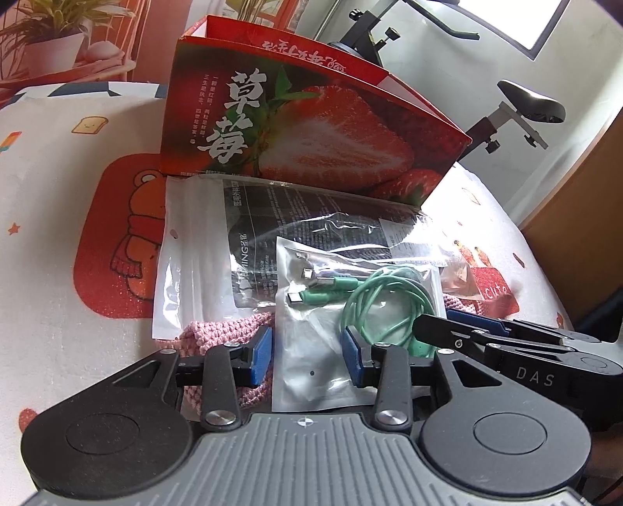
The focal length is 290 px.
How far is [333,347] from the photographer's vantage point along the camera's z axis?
0.511 ft

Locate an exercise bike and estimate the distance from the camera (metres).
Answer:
(518, 105), 0.605 metres

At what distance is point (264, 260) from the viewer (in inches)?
7.74

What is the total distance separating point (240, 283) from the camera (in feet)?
0.596

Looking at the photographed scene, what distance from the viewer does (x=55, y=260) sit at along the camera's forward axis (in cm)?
15.0

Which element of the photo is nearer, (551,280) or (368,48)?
(551,280)

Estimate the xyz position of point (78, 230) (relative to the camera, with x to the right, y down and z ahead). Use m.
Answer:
(-0.173, -0.024, 0.171)

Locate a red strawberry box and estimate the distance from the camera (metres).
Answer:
[304,129], 0.233 metres

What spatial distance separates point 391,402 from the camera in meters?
0.065

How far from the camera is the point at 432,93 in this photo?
3.281 feet

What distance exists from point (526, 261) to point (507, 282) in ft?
0.532

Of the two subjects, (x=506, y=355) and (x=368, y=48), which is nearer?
(x=506, y=355)

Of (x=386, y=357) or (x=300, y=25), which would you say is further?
(x=300, y=25)

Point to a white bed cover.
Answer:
(58, 195)

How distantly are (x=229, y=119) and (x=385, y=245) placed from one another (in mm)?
170

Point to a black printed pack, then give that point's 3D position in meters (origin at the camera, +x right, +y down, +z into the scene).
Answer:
(280, 222), at (-0.019, -0.031, 0.220)

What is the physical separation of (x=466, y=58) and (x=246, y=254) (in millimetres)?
1251

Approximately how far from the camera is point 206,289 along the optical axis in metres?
0.173

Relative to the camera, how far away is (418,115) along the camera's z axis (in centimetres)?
23.6

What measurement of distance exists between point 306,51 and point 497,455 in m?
0.471

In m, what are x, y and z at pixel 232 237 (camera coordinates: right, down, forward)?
(-0.051, -0.018, 0.199)
